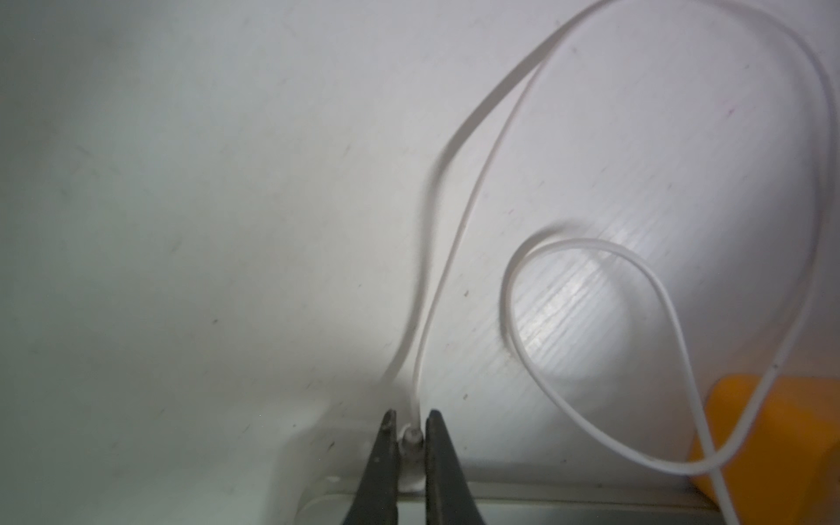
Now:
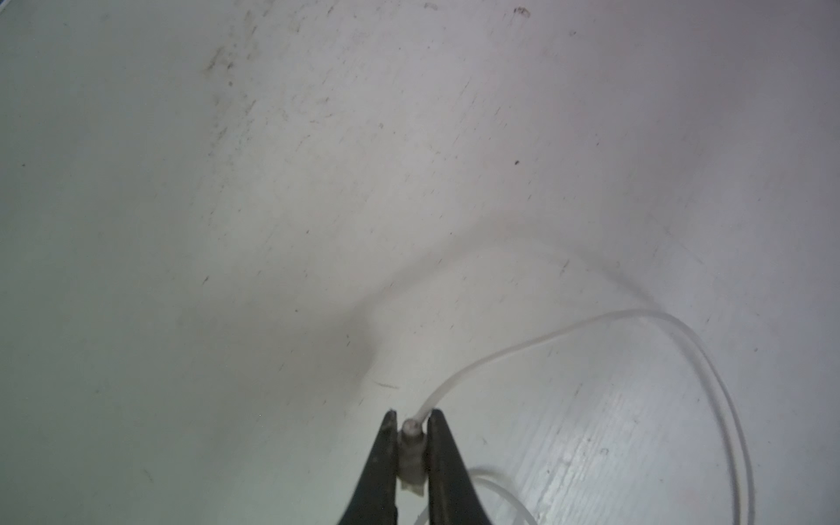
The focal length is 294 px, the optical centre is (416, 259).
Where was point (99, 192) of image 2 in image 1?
out of view
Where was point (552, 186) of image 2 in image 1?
out of view
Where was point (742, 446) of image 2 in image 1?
out of view
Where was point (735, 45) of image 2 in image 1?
out of view
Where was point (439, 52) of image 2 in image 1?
out of view
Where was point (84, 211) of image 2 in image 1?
out of view
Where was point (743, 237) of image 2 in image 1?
out of view
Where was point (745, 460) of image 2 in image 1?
out of view
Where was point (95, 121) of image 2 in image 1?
out of view
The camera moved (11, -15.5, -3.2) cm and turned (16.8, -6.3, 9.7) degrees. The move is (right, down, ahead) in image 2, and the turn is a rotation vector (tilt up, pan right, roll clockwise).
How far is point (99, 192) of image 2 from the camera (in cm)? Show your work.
In image 1: out of view, so can't triangulate
Depth ≈ 13.8 cm
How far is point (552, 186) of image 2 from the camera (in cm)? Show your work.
In image 1: out of view, so can't triangulate
Depth ≈ 14.4 cm
